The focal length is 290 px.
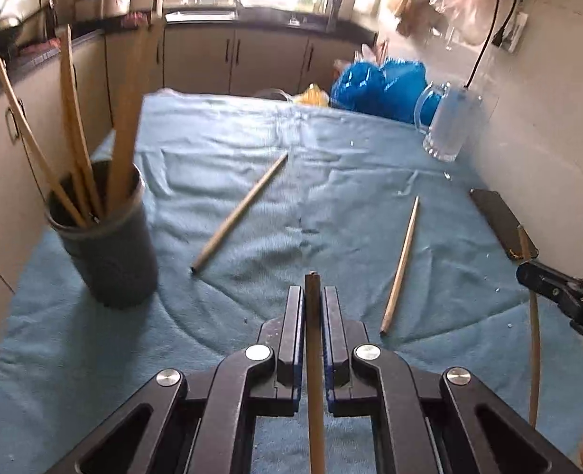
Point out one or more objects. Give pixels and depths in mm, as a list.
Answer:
- dark holder (105, 235): 163 mm
- blue-covered table (340, 197): 375 mm

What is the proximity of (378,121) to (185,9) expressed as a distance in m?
1.693

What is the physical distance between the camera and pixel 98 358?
183mm

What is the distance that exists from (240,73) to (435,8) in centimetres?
103.3

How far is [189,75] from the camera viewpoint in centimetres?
128.2

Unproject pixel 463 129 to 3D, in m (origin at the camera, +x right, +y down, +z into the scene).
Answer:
(0.338, -0.210, 0.476)

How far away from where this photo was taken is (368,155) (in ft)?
1.535

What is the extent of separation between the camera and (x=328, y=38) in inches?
47.09

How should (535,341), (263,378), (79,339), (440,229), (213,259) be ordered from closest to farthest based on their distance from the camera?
(263,378) < (535,341) < (79,339) < (213,259) < (440,229)

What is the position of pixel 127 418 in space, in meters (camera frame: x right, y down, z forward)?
(-0.041, 0.045, 0.053)

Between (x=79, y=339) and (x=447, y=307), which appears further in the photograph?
(x=447, y=307)

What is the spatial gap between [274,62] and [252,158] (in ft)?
3.806

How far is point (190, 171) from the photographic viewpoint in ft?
1.187

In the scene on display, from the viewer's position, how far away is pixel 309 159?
424mm

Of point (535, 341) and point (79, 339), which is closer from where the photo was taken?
point (535, 341)

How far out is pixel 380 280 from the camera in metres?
0.290

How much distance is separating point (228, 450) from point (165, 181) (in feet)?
1.129

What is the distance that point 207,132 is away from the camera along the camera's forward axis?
1.423ft
